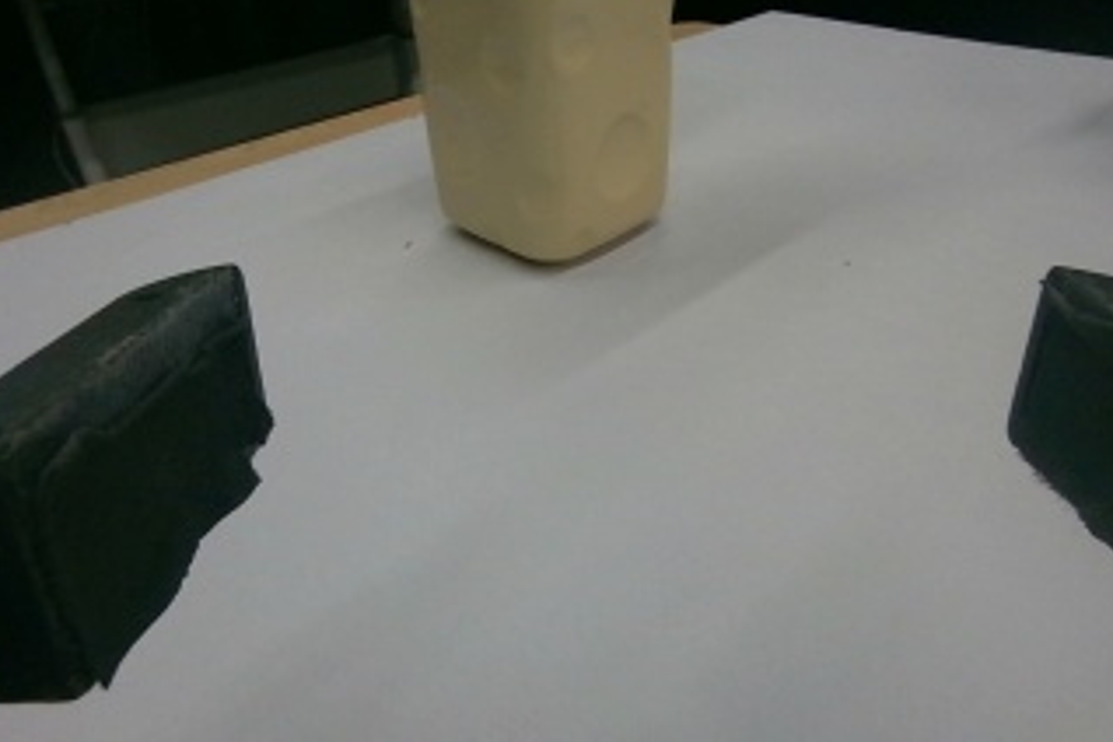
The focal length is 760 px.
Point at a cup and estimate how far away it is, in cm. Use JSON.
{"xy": [547, 99], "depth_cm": 26.7}
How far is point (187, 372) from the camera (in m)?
0.075
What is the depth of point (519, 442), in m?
0.227
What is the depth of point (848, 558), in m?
0.189
